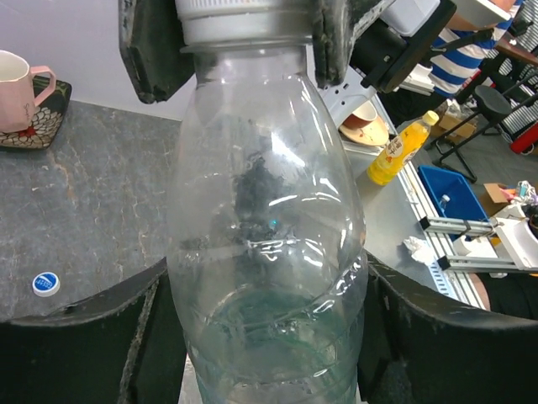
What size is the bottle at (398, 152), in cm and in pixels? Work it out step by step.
True size ≈ 21.9 cm
Edges: (372, 180), (435, 114)
Size in the image = sqrt((435 - 372)^2 + (180 - 114)^2) = 91 px
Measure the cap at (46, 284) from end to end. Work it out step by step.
True size ≈ 3.2 cm
Edges: (43, 272), (49, 295)
Size in the image = sqrt((49 - 43)^2 + (295 - 272)^2) = 24 px
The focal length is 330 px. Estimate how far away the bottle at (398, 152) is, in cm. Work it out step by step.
Distance from the camera = focal length * true size / size in the image = 330 * 21.9 / 91 = 79.4 cm
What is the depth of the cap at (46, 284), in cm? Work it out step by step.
Distance from the camera = focal length * true size / size in the image = 330 * 3.2 / 24 = 44.0 cm
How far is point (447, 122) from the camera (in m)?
2.800
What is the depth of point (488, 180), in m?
2.842
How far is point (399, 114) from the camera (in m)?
1.480
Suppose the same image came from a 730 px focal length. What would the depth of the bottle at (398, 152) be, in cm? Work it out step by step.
Distance from the camera = focal length * true size / size in the image = 730 * 21.9 / 91 = 175.7 cm
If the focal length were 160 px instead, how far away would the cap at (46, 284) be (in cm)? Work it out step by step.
Distance from the camera = focal length * true size / size in the image = 160 * 3.2 / 24 = 21.3 cm
